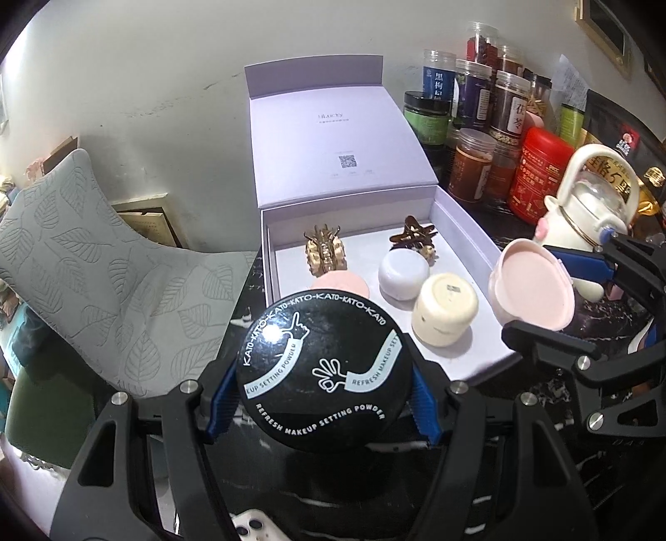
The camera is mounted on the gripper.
<question>Has the pale lavender pot near (403, 274) got more than 95 mm of space between it and the camera?
(1) Yes
(2) No</question>
<answer>(1) Yes</answer>
<question>The cream jar near (443, 308) nearer to the lens than the open lavender box near (470, 224)?
(1) No
(2) Yes</question>
<answer>(2) Yes</answer>
<question>Which is the far one, the box lid near (333, 137) or the surface at (456, 292)?
(1) the box lid near (333, 137)
(2) the surface at (456, 292)</question>
<answer>(1) the box lid near (333, 137)</answer>
